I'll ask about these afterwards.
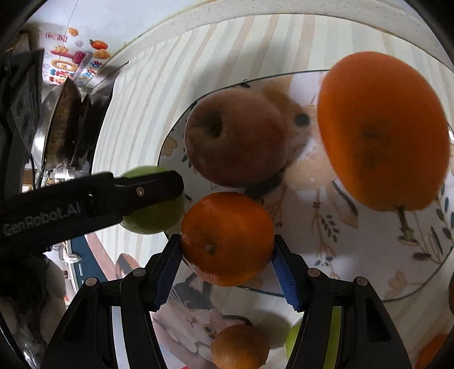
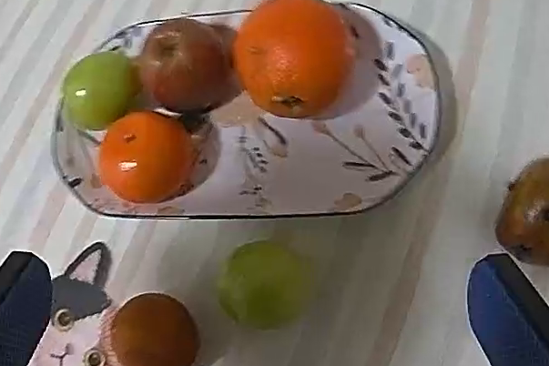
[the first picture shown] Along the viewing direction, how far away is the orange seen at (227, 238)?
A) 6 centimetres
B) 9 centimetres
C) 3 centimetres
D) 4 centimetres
B)
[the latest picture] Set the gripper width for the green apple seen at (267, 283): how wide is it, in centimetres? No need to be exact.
5 centimetres
